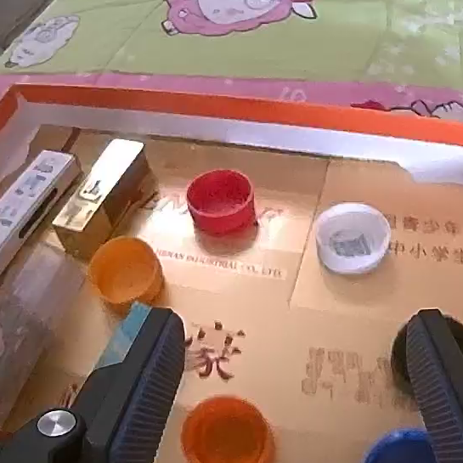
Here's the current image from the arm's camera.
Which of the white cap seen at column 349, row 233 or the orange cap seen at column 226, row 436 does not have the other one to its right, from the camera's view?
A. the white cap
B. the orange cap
A
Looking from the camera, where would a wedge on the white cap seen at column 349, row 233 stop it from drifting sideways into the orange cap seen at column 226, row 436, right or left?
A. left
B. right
A
